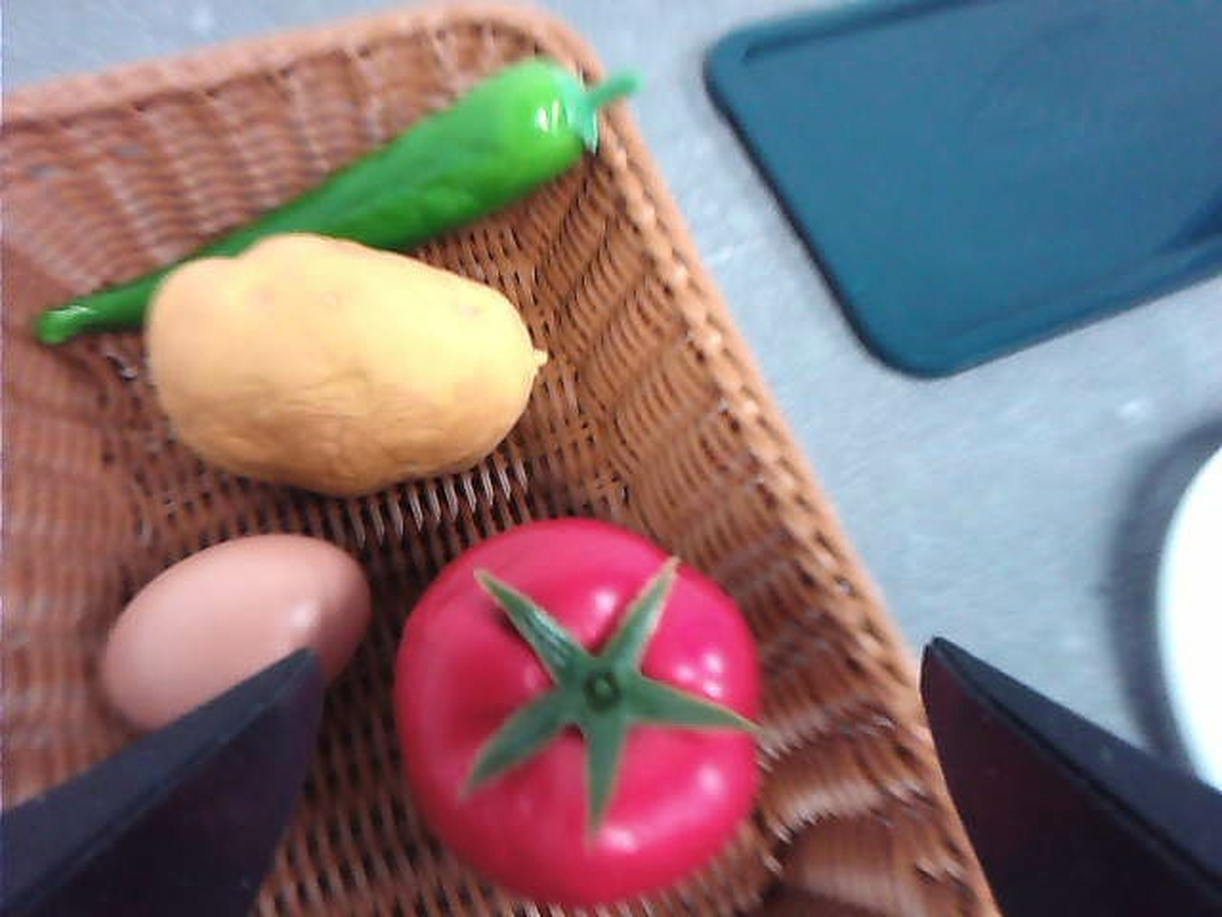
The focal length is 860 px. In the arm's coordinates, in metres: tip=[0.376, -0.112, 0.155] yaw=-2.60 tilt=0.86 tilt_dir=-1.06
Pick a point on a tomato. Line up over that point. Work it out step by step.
Tomato: at (583, 713)
Going straight down, the gripper lands at: (622, 734)
Error right in the image ≈ -0.007 m
Error up in the image ≈ 0.003 m
Image right, in the arm's axes = (cos(yaw), sin(yaw)) = (cos(-2.60), sin(-2.60)) = (-0.857, -0.516)
Image up, in the arm's axes = (-sin(yaw), cos(yaw)) = (0.516, -0.857)
Move = error right × image right + error up × image up = -0.007 × (-0.857, -0.516) + 0.003 × (0.516, -0.857) = (0.008, 0.001) m
New position = tip + move = (0.376, -0.112) + (0.008, 0.001) = (0.384, -0.111) m
Length of the move = √(0.008² + 0.001²) = 0.008 m
Lined up before moving (within 0.02 m)? 0.008 < 0.02, so yes
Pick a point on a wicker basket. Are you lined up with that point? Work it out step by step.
Wicker basket: at (755, 497)
Going straight down, the gripper lands at: (622, 734)
Error right in the image ≈ 0.033 m
Error up in the image ≈ 0.061 m
Image right, in the arm's axes = (cos(yaw), sin(yaw)) = (cos(-2.60), sin(-2.60)) = (-0.857, -0.516)
Image up, in the arm's axes = (-sin(yaw), cos(yaw)) = (0.516, -0.857)
Move = error right × image right + error up × image up = 0.033 × (-0.857, -0.516) + 0.061 × (0.516, -0.857) = (0.003, -0.069) m
New position = tip + move = (0.376, -0.112) + (0.003, -0.069) = (0.379, -0.181) m
Length of the move = √(0.003² + (-0.069)²) = 0.069 m
Lined up (within 0.02 m)? 0.069 ≥ 0.02, so no
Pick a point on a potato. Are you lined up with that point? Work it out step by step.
Potato: at (335, 362)
Going straight down, the gripper lands at: (622, 734)
Error right in the image ≈ -0.068 m
Error up in the image ≈ 0.085 m
Image right, in the arm's axes = (cos(yaw), sin(yaw)) = (cos(-2.60), sin(-2.60)) = (-0.857, -0.516)
Image up, in the arm's axes = (-sin(yaw), cos(yaw)) = (0.516, -0.857)
Move = error right × image right + error up × image up = -0.068 × (-0.857, -0.516) + 0.085 × (0.516, -0.857) = (0.102, -0.038) m
New position = tip + move = (0.376, -0.112) + (0.102, -0.038) = (0.478, -0.150) m
Length of the move = √(0.102² + (-0.038)²) = 0.109 m
Lined up (within 0.02 m)? 0.109 ≥ 0.02, so no
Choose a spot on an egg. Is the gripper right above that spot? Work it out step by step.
Egg: at (235, 623)
Going straight down, the gripper lands at: (622, 734)
Error right in the image ≈ -0.087 m
Error up in the image ≈ 0.029 m
Image right, in the arm's axes = (cos(yaw), sin(yaw)) = (cos(-2.60), sin(-2.60)) = (-0.857, -0.516)
Image up, in the arm's axes = (-sin(yaw), cos(yaw)) = (0.516, -0.857)
Move = error right × image right + error up × image up = -0.087 × (-0.857, -0.516) + 0.029 × (0.516, -0.857) = (0.090, 0.020) m
New position = tip + move = (0.376, -0.112) + (0.090, 0.020) = (0.466, -0.092) m
Length of the move = √(0.090² + 0.020²) = 0.092 m
Lined up (within 0.02 m)? 0.092 ≥ 0.02, so no
